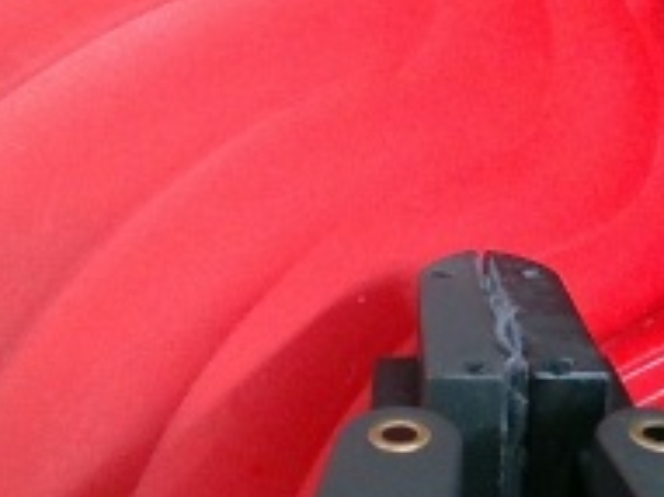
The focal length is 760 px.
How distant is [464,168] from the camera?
0.426ft

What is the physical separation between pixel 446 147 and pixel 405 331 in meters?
0.04

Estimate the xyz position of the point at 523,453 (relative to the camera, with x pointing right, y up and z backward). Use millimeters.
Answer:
(21, -22, -79)

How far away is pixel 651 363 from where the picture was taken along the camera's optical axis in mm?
101

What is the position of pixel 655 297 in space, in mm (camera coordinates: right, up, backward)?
(59, -9, -132)

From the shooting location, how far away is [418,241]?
0.12 metres

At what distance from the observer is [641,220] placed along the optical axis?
0.14m

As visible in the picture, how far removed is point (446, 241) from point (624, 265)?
0.118ft

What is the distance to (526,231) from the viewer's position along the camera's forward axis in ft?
0.43

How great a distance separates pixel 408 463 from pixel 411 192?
0.06m

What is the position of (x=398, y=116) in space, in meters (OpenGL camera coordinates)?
(0.011, 0.022, -0.128)

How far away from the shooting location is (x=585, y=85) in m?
0.14

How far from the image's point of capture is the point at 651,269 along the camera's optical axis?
135 millimetres

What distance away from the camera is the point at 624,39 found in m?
0.15

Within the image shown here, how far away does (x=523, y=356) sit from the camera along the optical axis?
8.0 cm
